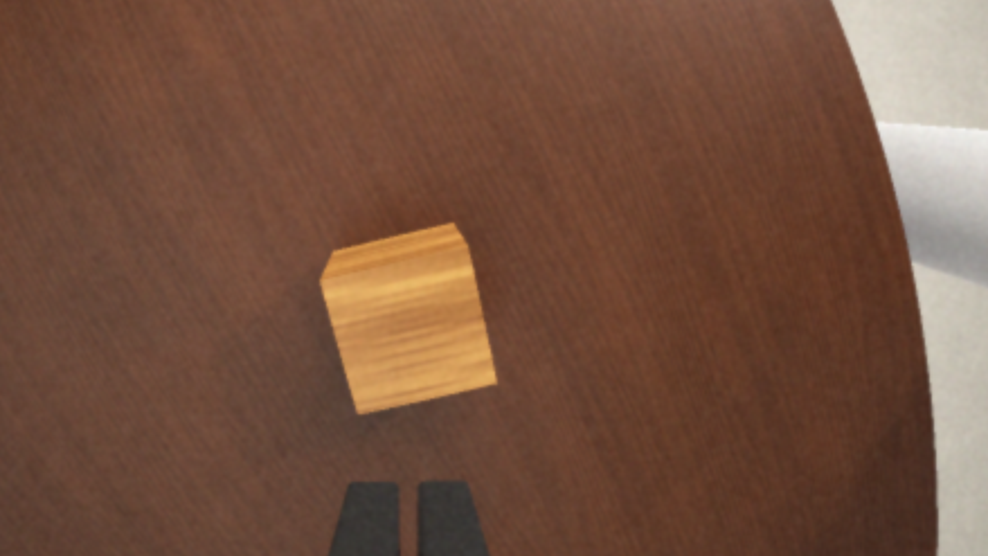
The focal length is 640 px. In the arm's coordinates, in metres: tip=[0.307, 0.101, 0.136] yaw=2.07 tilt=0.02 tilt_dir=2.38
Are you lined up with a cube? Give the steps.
Cube: pixel (408, 318)
Where the gripper would land: (400, 352)
Error right in the picture: about 0.003 m
Error up in the picture: about 0.011 m
Picture right, in the arm's axes = (cos(yaw), sin(yaw)) = (cos(2.07), sin(2.07)) = (-0.479, 0.878)
Picture up, in the arm's axes = (-sin(yaw), cos(yaw)) = (-0.878, -0.479)
Move = error right * picture right + error up * picture up = 0.003 * (-0.479, 0.878) + 0.011 * (-0.878, -0.479) = (-0.011, -0.003) m
Goal = tip + move = (0.307, 0.101) + (-0.011, -0.003) = (0.296, 0.098) m
Length of the move = sqrt((-0.011)^2 + (-0.003)^2) = 0.011 m
Lined up (within 0.02 m)? 0.011 < 0.02, so yes
